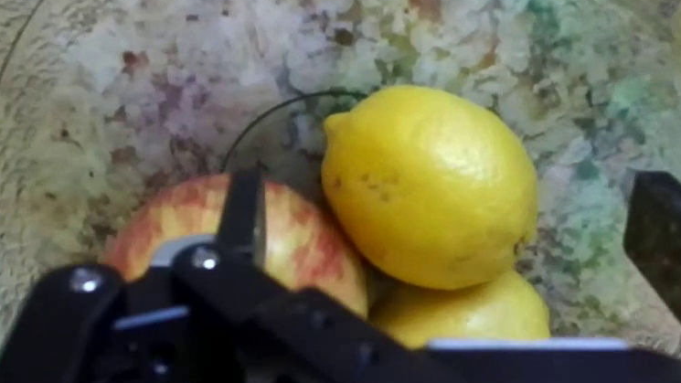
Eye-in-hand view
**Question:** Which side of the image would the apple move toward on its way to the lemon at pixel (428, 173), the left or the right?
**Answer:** right

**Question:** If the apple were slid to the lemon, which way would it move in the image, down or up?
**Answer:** up

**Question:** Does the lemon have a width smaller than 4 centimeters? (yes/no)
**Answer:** no

